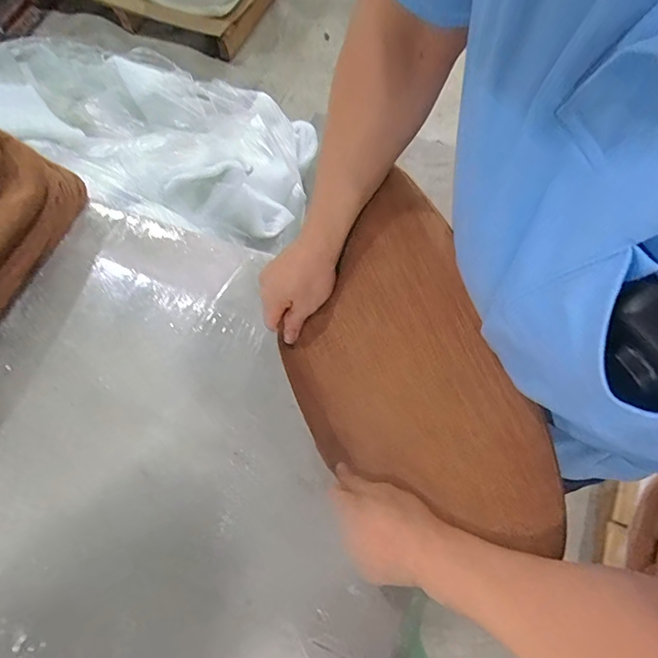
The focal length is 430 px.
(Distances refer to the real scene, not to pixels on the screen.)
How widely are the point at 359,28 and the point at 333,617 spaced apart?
0.566m

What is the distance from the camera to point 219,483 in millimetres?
523

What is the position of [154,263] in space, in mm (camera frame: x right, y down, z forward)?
(-258, -97, 640)

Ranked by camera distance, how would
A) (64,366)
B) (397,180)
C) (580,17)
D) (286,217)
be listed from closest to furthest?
(580,17), (397,180), (64,366), (286,217)

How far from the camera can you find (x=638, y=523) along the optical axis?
104.0 cm

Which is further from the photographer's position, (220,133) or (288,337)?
(220,133)

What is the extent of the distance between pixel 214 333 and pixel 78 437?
8.19 inches

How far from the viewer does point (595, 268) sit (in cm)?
18.8

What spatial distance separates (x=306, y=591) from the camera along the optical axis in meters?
0.478

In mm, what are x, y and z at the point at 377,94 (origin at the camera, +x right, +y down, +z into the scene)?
(41, -200, 369)

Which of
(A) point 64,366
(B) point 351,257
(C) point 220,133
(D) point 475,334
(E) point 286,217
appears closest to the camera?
(D) point 475,334

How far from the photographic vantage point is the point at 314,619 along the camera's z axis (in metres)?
0.468

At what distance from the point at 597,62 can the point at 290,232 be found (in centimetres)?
104.0

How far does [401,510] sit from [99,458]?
368mm

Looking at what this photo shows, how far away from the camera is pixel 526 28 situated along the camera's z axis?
0.674ft

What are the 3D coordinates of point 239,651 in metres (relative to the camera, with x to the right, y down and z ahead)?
(-0.095, 0.341, 0.458)

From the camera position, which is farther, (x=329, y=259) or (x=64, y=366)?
(x=64, y=366)

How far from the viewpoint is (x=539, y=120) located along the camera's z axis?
0.695 feet

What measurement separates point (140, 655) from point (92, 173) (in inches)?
39.15

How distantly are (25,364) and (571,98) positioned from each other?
643 millimetres

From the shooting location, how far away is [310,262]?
1.569 ft

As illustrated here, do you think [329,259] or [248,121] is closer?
[329,259]

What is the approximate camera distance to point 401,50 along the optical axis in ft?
1.150
